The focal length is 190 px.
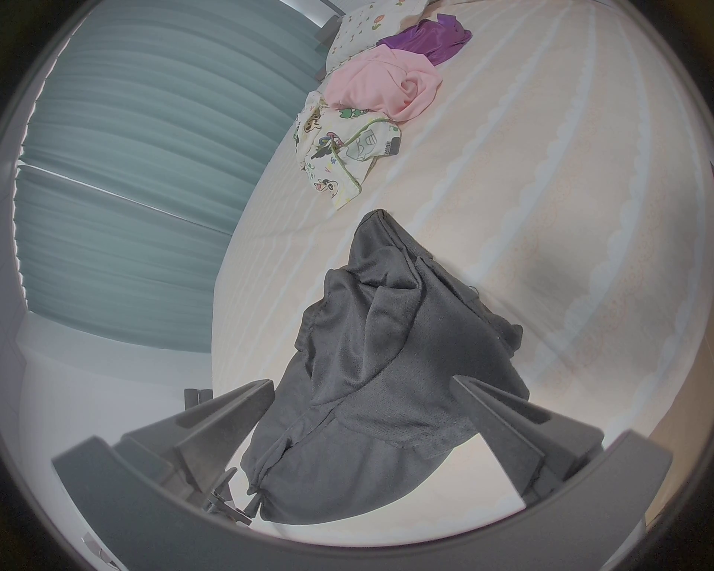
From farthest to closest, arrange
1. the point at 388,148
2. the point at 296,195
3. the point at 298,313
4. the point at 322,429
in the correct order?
the point at 296,195, the point at 298,313, the point at 388,148, the point at 322,429

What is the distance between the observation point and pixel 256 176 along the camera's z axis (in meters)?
1.219

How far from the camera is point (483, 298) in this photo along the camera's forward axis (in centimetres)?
12.6

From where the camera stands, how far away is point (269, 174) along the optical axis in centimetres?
78.8

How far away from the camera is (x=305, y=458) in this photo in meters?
0.196

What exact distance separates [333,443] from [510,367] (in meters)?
0.191

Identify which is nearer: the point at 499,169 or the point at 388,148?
the point at 499,169

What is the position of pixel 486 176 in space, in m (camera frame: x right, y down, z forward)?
(0.116, -0.098, 0.137)

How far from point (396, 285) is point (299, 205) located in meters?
0.332

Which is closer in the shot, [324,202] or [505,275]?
[505,275]

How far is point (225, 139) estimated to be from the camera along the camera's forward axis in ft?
3.109

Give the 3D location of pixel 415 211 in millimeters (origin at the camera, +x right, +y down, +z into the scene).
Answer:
(60, -75, 183)

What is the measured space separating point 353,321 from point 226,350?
0.647 m

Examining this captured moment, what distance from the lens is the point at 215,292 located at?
3.743ft

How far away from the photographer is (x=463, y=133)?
0.518 ft

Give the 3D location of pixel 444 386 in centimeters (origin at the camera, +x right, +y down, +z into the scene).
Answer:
(6.0, 6.8, 11.5)

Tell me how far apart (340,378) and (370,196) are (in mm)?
217

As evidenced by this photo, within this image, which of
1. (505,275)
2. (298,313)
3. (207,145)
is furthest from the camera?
(207,145)

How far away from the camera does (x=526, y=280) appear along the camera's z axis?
0.106 m

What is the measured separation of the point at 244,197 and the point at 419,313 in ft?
5.276

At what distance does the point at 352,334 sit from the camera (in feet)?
0.590

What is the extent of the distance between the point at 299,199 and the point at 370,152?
8.76 inches

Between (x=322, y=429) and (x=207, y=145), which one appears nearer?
(x=322, y=429)
